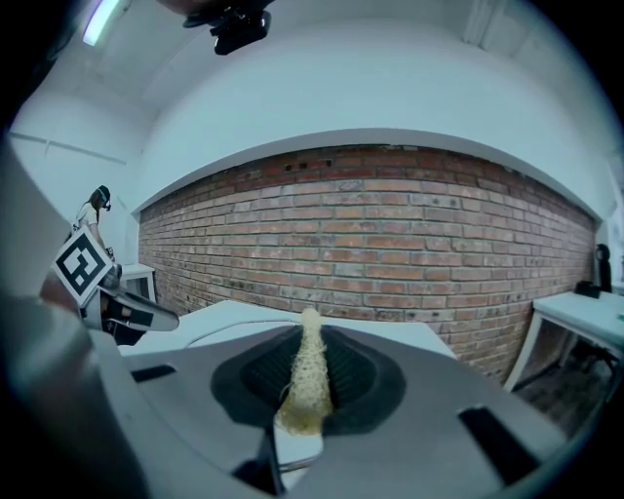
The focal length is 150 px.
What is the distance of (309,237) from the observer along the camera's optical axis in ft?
2.02

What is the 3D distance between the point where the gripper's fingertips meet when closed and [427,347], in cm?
39.2

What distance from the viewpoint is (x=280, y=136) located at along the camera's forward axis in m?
0.50

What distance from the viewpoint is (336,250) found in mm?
587

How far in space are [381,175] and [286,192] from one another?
422 mm

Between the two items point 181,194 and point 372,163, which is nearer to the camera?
point 372,163

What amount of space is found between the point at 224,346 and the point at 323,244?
1.798 feet

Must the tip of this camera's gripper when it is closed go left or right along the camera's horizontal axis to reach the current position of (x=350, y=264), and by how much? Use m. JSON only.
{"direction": "right", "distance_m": 0.153}

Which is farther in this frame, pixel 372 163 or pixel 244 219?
pixel 244 219

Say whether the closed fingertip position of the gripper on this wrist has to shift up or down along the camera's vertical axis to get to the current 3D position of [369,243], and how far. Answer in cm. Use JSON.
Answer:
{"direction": "up", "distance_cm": 8.8}

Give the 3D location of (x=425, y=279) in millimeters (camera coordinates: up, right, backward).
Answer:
(-107, 440, -496)

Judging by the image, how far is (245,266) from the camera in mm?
703

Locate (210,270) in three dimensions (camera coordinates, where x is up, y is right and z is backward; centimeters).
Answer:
(-11.0, -62.2, -77.6)

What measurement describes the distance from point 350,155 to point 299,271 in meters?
0.56

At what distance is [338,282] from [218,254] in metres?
0.67

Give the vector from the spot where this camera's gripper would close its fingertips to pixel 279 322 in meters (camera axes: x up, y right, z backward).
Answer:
(-0.178, -0.107, -0.348)

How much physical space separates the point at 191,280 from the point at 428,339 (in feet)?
4.17

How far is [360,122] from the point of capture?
1.379 feet

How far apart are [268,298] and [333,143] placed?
0.74 meters

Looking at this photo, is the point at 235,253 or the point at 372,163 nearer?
the point at 372,163

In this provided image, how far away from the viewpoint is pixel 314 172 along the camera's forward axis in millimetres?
608

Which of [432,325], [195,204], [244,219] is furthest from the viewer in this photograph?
[195,204]

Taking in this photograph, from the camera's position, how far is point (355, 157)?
0.56 metres

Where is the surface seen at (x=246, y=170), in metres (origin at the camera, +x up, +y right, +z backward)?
(0.450, -0.370, -0.706)

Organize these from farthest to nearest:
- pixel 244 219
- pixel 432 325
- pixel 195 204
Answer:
pixel 195 204 > pixel 244 219 > pixel 432 325

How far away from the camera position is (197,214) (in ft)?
2.67

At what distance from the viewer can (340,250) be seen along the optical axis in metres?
0.58
